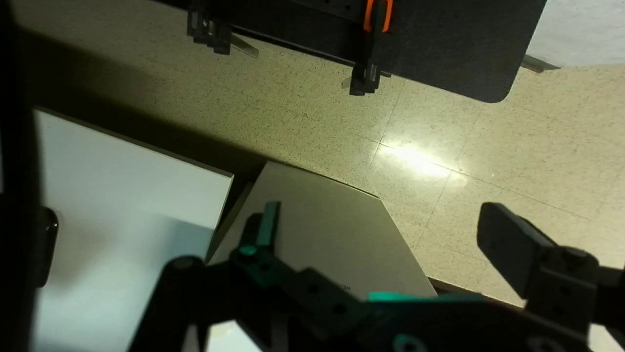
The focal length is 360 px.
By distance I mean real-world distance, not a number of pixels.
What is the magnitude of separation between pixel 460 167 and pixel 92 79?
146.9cm

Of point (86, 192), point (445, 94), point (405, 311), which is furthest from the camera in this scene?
point (445, 94)

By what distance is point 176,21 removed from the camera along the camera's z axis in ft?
4.328

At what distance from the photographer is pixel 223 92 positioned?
137.5 cm

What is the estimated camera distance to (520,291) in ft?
0.433

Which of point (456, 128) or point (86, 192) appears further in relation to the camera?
point (456, 128)

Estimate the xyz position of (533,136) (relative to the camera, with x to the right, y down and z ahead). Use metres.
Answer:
(0.843, -0.160, 1.378)

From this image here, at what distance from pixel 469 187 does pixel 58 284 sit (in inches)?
53.48

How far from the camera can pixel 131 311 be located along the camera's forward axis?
2.562 ft

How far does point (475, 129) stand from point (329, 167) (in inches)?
22.76

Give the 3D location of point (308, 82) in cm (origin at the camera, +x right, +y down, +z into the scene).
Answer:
(-1.9, -35.9, 135.8)

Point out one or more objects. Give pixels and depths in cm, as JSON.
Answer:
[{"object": "white box-shaped fridge", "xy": [337, 225], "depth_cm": 95.7}]

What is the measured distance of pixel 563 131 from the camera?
1.372 metres

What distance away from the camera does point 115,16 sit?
131.9 centimetres

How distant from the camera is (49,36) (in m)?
1.341

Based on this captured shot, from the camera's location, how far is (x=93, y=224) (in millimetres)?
731

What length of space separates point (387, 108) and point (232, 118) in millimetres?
604

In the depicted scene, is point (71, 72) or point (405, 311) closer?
point (405, 311)
